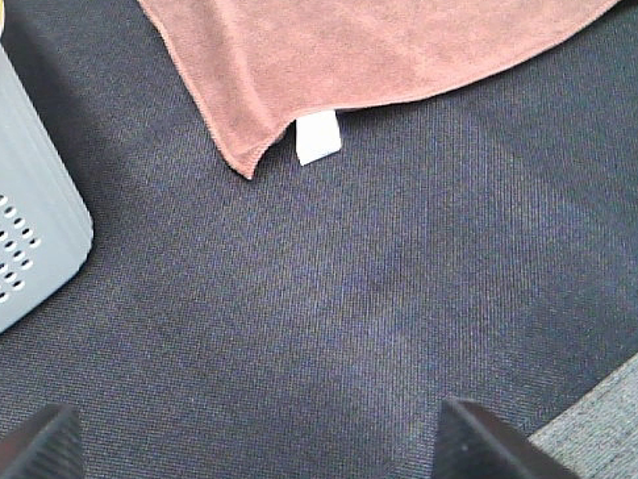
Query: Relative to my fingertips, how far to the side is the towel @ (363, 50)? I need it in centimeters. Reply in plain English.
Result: The arm's lateral step to align the jaws with the towel @ (363, 50) is 8.1 cm right.
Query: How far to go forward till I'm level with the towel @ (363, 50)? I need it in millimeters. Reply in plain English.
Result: Depth-wise, along the approach, the towel @ (363, 50) lies in front of the fingers by 378 mm.
